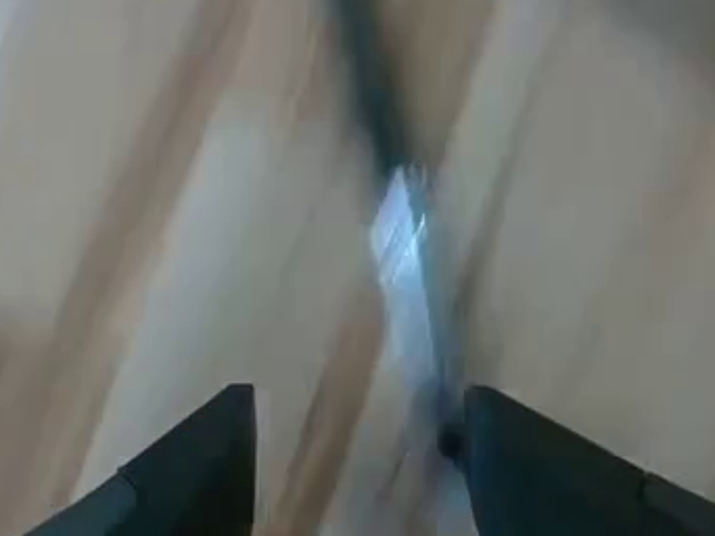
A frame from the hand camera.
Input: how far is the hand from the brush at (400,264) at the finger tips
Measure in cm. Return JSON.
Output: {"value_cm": 3.1}
